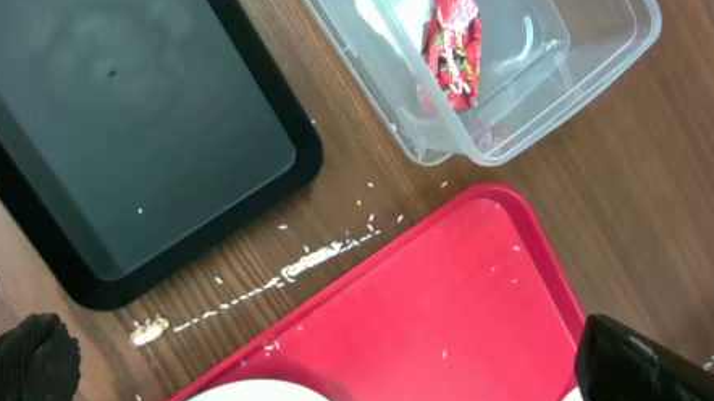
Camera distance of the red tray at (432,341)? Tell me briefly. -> Depth: 0.431 m.
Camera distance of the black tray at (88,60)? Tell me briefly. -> Depth: 0.354 m.
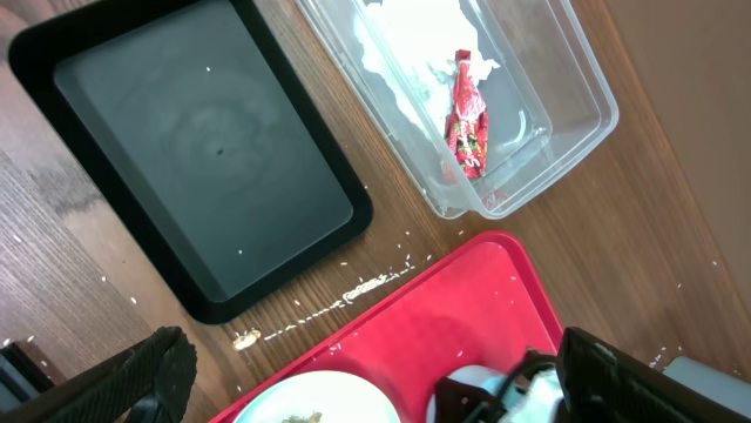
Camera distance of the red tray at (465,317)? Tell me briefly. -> Depth: 0.436 m.
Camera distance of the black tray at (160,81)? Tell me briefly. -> Depth: 0.343 m.
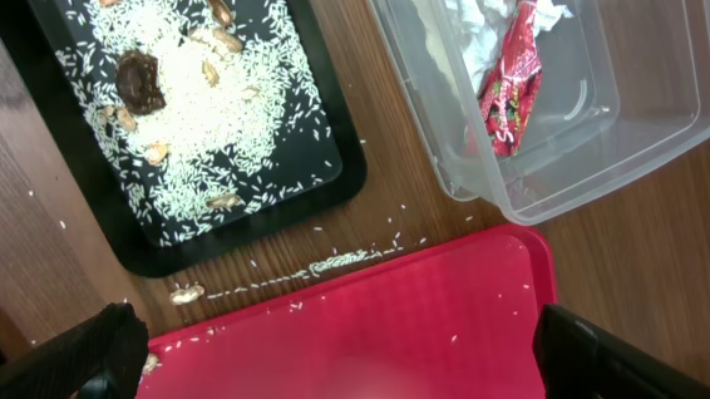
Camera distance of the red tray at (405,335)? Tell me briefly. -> Depth: 0.377 m.
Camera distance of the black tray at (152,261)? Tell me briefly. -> Depth: 0.310 m.
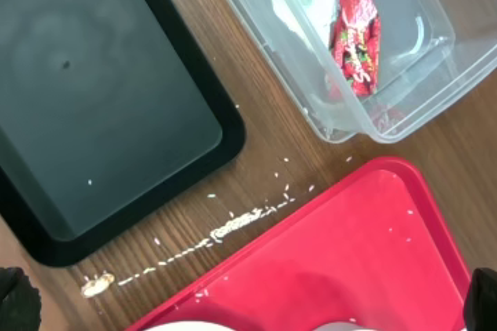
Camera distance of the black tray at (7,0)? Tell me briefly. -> Depth: 0.347 m.
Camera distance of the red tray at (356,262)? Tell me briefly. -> Depth: 0.438 m.
